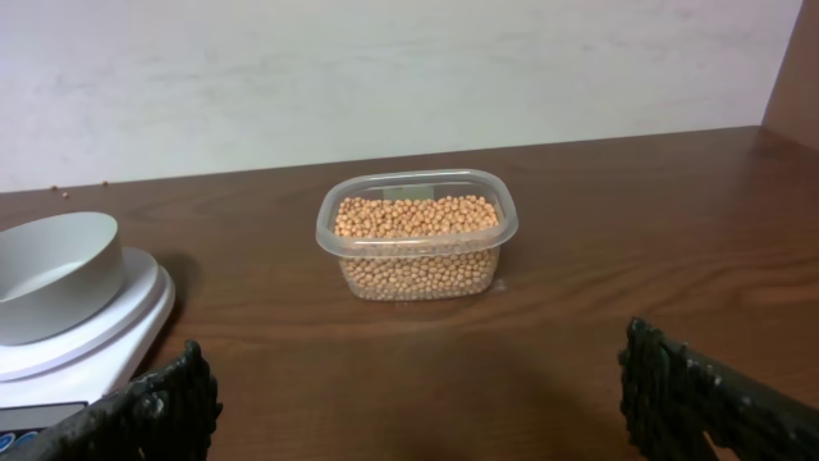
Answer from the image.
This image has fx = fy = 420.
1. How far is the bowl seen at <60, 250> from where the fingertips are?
~0.393 meters.
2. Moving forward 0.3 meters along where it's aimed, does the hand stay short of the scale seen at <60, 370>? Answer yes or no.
No.
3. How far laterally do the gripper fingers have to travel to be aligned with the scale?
Left by 0.240 meters.
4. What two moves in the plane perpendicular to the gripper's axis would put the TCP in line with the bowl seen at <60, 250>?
Left by 0.298 meters, then down by 0.093 meters.
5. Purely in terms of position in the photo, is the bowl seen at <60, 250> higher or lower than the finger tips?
Higher.
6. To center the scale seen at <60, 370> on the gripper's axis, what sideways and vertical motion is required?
Left by 0.240 meters, then down by 0.138 meters.
